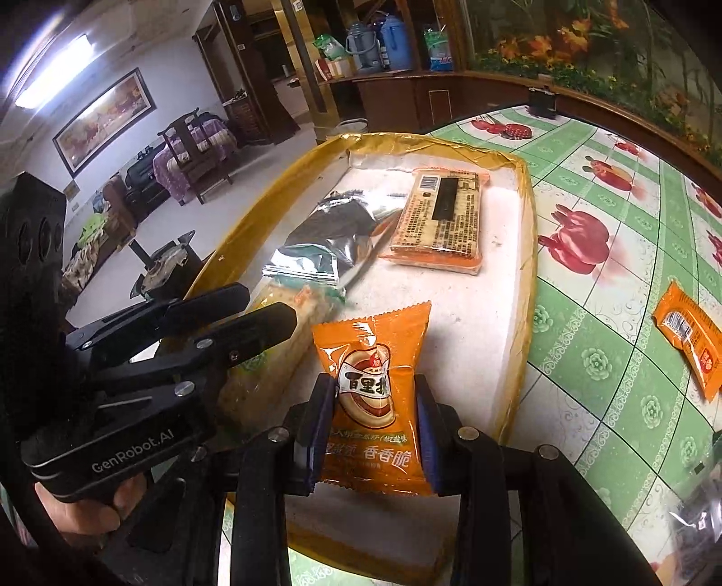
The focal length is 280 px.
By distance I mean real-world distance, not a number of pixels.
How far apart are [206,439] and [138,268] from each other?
304.3 cm

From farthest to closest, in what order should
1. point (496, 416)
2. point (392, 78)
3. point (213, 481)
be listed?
point (392, 78)
point (496, 416)
point (213, 481)

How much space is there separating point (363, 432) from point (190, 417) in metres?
0.069

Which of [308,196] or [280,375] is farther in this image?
[308,196]

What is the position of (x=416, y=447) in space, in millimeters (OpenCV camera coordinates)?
(18, 52, 96)

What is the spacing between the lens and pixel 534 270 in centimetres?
12.0

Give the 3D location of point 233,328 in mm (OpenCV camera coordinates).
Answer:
(-56, 7, 105)

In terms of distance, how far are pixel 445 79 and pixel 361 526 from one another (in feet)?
5.039

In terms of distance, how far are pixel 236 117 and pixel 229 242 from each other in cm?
440.9

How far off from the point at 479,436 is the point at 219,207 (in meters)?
2.733

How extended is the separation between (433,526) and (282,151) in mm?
3402

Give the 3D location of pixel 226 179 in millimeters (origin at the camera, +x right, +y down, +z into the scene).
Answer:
(-1583, -1463, 2557)

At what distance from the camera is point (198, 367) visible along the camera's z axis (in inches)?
3.27

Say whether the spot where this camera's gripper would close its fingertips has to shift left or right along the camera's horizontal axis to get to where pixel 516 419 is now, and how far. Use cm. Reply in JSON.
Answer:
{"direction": "right", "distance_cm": 7.2}

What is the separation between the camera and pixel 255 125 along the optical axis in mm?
2910

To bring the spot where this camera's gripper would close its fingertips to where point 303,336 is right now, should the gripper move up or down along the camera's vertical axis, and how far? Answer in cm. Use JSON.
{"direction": "up", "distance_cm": 2.2}

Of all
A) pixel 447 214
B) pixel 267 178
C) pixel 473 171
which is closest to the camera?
pixel 447 214

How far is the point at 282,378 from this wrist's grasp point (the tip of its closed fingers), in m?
0.051

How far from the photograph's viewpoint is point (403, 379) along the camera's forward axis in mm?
108

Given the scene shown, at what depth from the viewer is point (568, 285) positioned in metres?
0.152

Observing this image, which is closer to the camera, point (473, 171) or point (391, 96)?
point (473, 171)

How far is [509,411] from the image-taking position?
0.091 m

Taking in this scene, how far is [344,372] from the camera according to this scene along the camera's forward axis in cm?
11.9

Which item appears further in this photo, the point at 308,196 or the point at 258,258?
the point at 308,196

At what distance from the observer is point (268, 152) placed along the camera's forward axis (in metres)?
2.859

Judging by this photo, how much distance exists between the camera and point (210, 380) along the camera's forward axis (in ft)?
0.265

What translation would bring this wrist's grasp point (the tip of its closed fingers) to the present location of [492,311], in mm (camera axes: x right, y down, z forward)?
(72, -36, 24)
